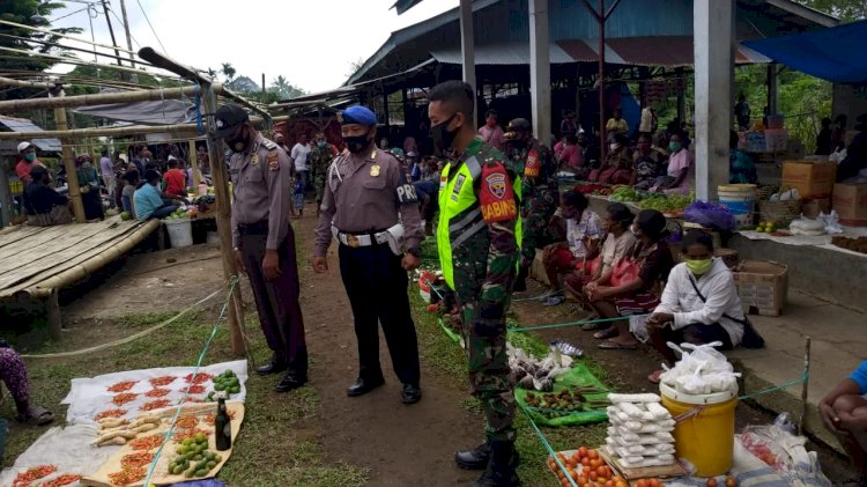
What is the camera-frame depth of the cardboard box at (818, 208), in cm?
686.3
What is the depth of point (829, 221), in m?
6.293
